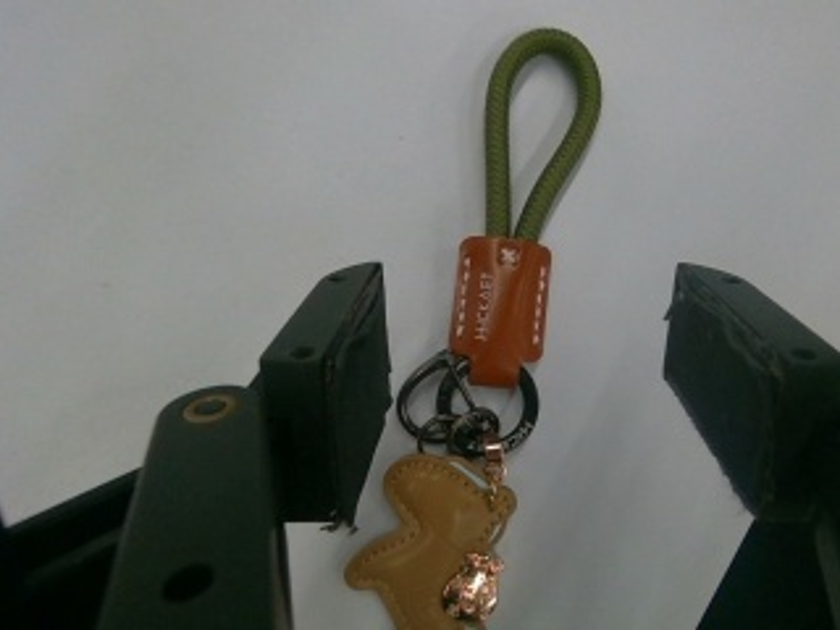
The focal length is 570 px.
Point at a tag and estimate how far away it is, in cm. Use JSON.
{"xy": [502, 276], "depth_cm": 15.5}
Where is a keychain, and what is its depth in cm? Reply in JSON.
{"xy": [434, 568], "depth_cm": 15.0}
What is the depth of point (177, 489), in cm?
6.1
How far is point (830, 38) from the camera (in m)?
0.190
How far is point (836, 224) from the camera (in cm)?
18.5
